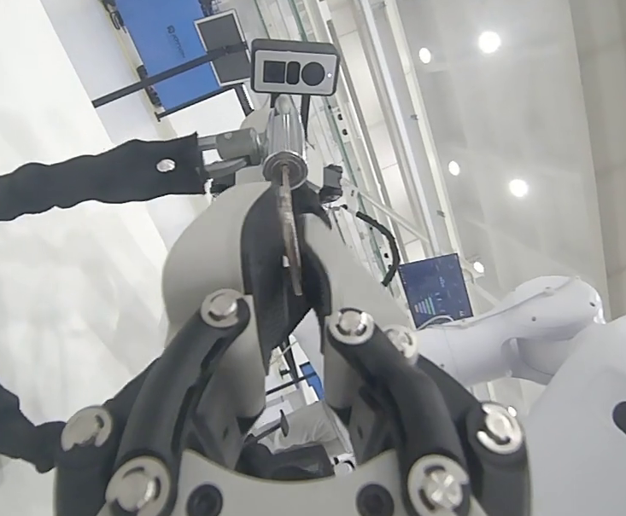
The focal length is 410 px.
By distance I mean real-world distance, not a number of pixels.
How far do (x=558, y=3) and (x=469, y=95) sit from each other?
1258mm

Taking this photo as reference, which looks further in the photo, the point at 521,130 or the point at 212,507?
the point at 521,130

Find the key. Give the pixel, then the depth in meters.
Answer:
[286, 201], 0.124 meters

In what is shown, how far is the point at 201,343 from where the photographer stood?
0.085 meters

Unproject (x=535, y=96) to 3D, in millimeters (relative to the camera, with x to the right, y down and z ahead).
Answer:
(2341, -1684, 4197)

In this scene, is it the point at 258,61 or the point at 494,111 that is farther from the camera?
the point at 494,111

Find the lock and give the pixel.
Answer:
[282,142]

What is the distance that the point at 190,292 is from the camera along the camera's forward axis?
0.333 ft

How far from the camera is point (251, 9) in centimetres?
473.3

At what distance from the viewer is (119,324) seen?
0.416 metres

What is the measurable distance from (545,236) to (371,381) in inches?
220.19

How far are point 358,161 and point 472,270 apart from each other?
2180 millimetres

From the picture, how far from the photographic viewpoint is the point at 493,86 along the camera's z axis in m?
4.459

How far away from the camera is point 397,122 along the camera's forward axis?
5111 mm

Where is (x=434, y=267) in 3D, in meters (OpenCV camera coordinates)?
(1.185, 0.087, 4.111)

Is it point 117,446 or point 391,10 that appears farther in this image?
point 391,10

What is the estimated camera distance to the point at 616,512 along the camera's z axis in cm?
31.2

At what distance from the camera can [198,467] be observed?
0.223 feet
